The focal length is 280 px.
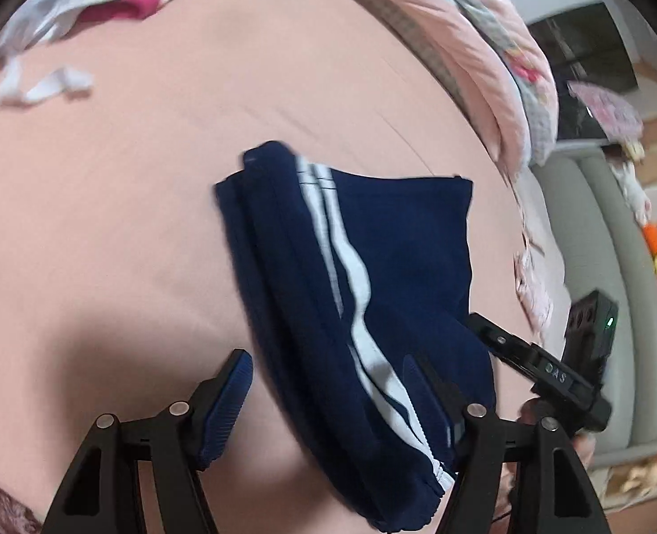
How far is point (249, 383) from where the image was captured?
9.9 centimetres

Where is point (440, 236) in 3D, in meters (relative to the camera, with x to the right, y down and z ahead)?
(0.092, -0.026, 0.213)

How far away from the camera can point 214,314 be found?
0.325 ft

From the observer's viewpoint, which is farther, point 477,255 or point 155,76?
point 477,255

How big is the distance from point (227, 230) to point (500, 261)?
1.332ft

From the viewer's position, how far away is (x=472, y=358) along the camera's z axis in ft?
0.570

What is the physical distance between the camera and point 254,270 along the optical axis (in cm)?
11.3

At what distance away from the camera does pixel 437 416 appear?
7.0 cm

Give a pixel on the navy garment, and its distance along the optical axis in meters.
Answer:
(361, 262), 0.151 meters

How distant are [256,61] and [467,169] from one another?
1.160 feet

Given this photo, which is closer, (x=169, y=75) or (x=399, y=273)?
(x=169, y=75)

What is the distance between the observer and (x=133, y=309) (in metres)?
0.078

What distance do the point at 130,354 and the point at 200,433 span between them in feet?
0.135

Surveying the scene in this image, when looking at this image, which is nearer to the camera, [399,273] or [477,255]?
[399,273]

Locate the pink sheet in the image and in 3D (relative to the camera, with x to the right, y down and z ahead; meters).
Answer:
(107, 222), at (-0.083, -0.018, 0.077)

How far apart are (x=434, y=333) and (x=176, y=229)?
16.0 cm

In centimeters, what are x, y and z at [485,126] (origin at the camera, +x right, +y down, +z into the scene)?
(41.7, -37.9, 57.2)

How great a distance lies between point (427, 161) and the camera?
10.52 inches

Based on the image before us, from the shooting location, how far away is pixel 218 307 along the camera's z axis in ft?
0.330
